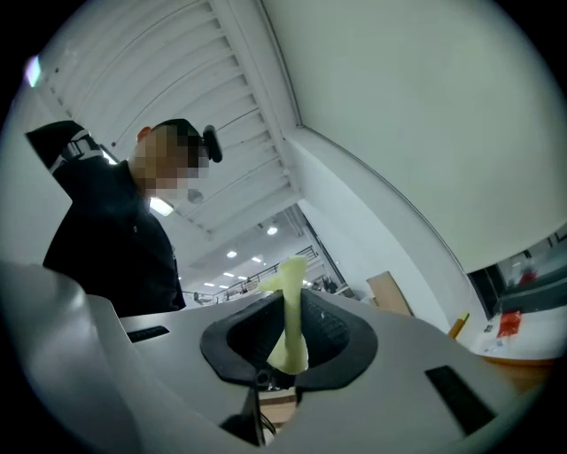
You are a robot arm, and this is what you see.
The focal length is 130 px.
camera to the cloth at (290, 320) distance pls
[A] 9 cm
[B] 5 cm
[A]
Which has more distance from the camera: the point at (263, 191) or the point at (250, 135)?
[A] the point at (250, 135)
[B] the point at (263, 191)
[B]
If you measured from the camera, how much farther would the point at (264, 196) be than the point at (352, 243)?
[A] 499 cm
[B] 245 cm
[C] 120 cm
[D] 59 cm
[C]
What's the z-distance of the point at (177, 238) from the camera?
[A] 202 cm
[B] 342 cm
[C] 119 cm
[A]
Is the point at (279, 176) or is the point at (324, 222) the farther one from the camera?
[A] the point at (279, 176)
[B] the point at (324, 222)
[A]
